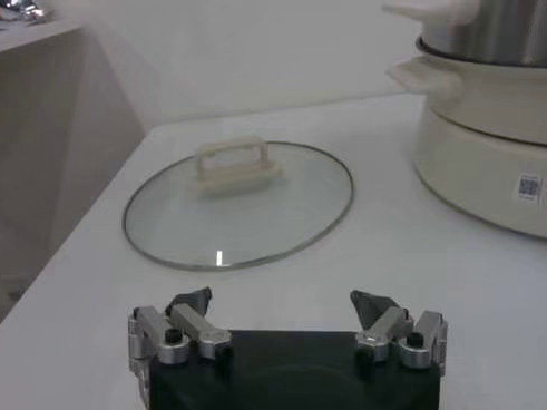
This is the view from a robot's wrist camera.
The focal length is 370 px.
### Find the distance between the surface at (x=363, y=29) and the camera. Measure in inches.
Approximately 24.9 in.

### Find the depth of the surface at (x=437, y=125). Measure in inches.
Depth: 14.2 in.

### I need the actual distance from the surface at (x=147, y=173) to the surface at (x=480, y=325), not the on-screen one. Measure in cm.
My estimate is 45.7 cm.

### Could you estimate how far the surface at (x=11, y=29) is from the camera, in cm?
That's 51.0 cm.

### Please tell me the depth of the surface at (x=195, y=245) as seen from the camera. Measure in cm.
The depth is 37.7 cm.

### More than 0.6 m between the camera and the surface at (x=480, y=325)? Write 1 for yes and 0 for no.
0

